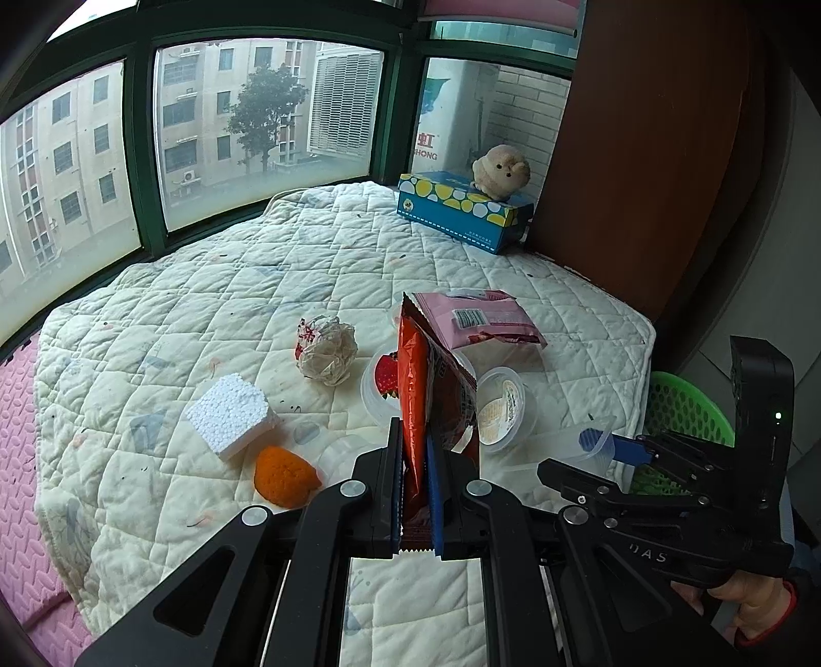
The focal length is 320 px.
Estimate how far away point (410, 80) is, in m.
0.60
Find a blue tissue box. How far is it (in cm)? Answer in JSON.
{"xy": [462, 211], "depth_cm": 49.4}
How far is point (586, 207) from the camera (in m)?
0.45
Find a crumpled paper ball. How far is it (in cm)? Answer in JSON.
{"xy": [326, 354], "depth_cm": 24.9}
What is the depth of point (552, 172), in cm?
45.5
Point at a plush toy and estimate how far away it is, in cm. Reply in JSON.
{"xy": [501, 170], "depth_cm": 42.5}
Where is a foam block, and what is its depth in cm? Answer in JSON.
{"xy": [231, 413], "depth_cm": 21.1}
